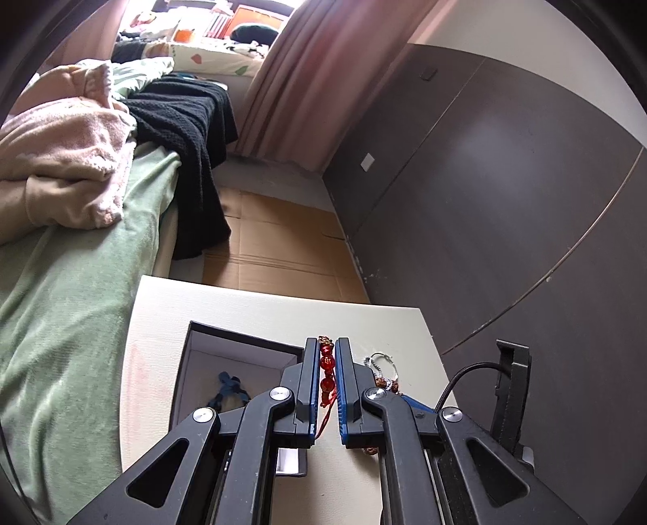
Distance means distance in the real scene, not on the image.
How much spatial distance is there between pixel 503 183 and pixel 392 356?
649 millimetres

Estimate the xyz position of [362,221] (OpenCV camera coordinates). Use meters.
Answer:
(0.181, -0.290, 1.197)

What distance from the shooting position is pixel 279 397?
80mm

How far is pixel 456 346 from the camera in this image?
0.68 meters

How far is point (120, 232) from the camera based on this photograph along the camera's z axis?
0.25 m

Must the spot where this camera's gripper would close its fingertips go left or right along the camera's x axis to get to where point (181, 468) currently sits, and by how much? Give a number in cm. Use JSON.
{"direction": "left", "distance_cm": 3.9}

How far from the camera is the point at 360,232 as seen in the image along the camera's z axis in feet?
3.94

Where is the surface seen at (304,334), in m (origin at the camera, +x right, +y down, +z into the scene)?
(-0.025, 0.064, 0.293)

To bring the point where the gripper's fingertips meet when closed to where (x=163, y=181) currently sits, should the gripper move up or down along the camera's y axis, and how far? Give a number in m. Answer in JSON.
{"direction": "up", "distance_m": 0.216}

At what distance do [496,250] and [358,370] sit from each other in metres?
0.70

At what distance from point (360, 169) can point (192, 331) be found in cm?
129.5

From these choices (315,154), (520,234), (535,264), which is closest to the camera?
(535,264)

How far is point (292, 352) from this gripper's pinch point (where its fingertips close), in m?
0.10

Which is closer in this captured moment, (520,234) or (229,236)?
(520,234)

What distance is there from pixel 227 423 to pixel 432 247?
2.833ft

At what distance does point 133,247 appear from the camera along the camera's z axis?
0.838ft

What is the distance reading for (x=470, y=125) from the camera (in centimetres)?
66.3

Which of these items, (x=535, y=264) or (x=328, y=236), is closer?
(x=535, y=264)

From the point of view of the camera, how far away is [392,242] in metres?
0.99

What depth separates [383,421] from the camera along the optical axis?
0.234 ft

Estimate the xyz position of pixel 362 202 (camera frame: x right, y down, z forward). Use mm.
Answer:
(190, -397, 1213)

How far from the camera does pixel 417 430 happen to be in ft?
0.21

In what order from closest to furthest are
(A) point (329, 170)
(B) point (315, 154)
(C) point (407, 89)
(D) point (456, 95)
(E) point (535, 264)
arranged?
1. (E) point (535, 264)
2. (D) point (456, 95)
3. (C) point (407, 89)
4. (B) point (315, 154)
5. (A) point (329, 170)

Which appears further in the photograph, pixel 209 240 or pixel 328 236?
pixel 328 236

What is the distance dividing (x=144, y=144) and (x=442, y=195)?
2.965 ft

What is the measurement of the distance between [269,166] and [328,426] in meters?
1.50

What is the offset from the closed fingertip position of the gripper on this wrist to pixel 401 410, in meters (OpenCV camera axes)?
(0.026, 0.008, -0.058)
